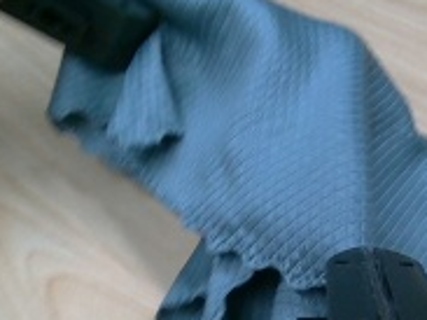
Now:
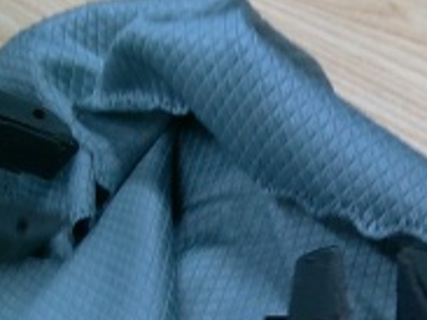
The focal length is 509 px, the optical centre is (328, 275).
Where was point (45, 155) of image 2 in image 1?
moved
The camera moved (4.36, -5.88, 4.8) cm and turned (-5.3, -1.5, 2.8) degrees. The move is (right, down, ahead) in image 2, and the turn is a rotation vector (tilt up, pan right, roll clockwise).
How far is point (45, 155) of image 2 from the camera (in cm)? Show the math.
Same point in image 1: it moved, so can't triangulate
Depth by eye ≈ 13.6 cm
